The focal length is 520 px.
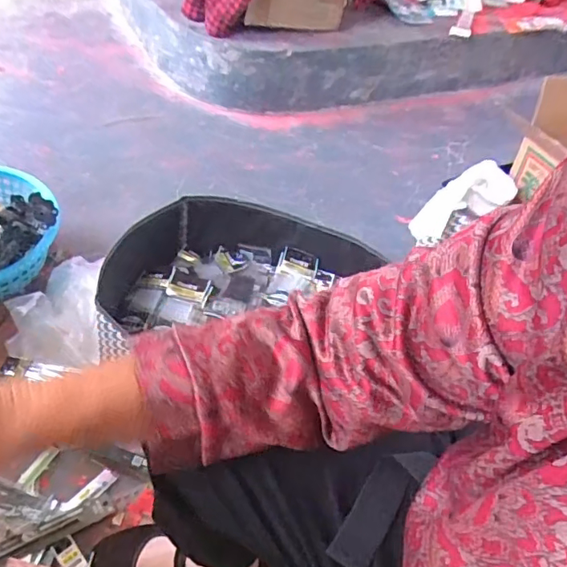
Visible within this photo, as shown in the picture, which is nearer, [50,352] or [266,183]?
[50,352]

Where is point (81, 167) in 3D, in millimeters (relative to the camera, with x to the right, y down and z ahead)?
(-474, -270, 1211)

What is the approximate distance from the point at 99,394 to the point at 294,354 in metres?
0.11

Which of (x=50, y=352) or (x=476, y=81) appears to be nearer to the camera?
(x=50, y=352)

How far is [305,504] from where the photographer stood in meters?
0.36

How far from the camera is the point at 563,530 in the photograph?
187 mm

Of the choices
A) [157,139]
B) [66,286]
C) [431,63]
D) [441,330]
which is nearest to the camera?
[441,330]

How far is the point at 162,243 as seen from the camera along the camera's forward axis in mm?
924

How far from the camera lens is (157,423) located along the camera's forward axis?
0.877 ft

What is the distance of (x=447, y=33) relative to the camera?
5.571 feet

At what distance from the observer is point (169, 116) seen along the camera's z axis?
4.612 ft

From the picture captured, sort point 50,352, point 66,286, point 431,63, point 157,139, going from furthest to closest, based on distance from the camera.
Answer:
point 431,63
point 157,139
point 66,286
point 50,352

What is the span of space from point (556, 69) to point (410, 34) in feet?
2.26

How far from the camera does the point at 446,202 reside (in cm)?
102.4

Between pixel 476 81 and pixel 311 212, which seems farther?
pixel 476 81

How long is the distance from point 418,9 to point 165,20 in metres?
0.87

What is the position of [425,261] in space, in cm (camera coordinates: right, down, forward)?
(7.0, -1.1, 26.3)

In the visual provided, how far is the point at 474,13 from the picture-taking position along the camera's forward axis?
1.87 m

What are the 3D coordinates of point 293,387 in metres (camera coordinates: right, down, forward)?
(0.006, 0.060, 0.297)

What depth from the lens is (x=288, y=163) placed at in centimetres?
135.1

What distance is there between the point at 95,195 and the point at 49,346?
0.47 m

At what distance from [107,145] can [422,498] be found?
1227mm

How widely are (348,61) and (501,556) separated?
146.1cm
